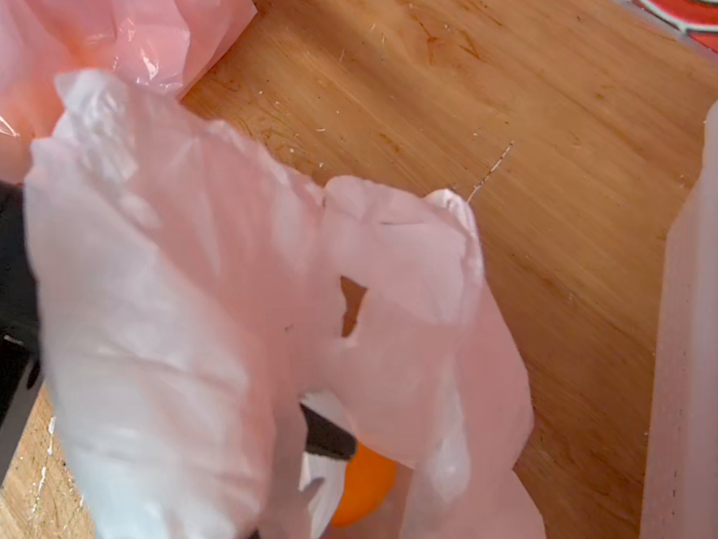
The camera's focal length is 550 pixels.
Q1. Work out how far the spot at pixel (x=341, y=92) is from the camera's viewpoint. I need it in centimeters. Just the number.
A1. 48.4

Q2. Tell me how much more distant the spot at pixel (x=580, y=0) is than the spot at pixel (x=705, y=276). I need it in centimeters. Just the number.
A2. 22.8

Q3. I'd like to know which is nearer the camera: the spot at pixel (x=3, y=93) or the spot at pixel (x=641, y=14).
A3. spot at pixel (x=3, y=93)

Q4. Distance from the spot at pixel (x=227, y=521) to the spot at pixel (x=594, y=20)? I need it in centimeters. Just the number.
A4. 58.6

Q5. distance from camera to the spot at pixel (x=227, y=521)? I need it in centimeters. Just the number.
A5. 7.5

